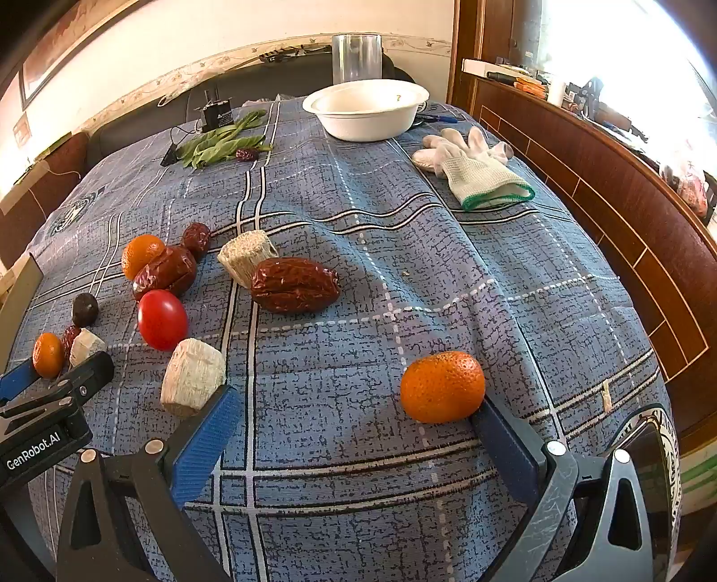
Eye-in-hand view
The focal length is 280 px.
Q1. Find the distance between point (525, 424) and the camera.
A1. 72 mm

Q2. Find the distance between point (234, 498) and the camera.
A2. 83 mm

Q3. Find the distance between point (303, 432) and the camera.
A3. 102 mm

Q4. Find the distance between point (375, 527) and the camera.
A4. 78 mm

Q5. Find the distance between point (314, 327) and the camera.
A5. 133 mm

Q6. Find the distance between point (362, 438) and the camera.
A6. 101 mm

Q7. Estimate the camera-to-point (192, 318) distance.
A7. 138 mm

